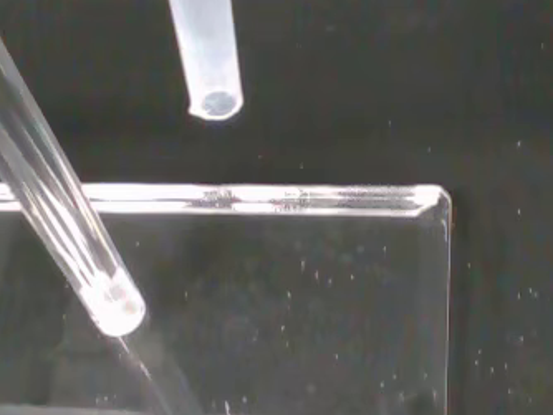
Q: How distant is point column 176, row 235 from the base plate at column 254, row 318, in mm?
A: 42
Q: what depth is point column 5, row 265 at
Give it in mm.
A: 332
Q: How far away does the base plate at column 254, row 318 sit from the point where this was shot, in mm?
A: 307
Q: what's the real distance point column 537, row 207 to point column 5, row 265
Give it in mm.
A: 172
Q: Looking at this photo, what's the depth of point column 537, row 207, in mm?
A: 317
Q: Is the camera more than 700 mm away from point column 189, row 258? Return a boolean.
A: false
